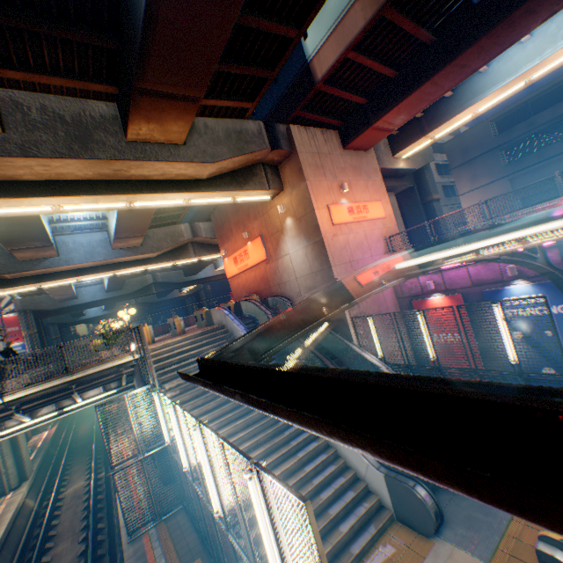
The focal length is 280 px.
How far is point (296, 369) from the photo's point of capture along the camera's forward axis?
1304mm

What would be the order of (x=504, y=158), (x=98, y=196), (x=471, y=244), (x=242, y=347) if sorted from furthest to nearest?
(x=504, y=158), (x=98, y=196), (x=471, y=244), (x=242, y=347)

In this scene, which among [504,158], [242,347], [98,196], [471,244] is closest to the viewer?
[242,347]

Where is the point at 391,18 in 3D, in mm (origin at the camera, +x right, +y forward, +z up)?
(3968, 10117, 9437)

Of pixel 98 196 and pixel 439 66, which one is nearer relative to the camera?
pixel 98 196

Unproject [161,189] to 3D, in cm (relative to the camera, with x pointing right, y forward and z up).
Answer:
(-511, 1198, 391)

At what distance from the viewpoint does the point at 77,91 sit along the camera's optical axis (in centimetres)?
946

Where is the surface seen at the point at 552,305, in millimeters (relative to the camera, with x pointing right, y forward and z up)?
(10338, 10758, -924)

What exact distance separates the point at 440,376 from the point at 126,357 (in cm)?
1454

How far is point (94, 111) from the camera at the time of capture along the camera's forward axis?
9797mm

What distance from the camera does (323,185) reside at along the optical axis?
48.4 ft

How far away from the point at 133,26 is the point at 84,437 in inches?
1312

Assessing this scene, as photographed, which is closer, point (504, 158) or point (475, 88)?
point (475, 88)

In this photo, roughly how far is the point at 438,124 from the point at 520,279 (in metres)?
10.7

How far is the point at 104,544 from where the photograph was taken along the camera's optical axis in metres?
12.1

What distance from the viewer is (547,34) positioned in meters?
12.6

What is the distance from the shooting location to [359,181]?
1647 cm

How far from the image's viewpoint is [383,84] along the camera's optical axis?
1356cm

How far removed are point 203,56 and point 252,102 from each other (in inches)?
201

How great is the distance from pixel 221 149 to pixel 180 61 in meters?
4.53

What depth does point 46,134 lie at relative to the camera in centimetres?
891

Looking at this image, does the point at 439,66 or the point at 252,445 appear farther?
the point at 439,66

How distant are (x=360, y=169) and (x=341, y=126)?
2598 mm
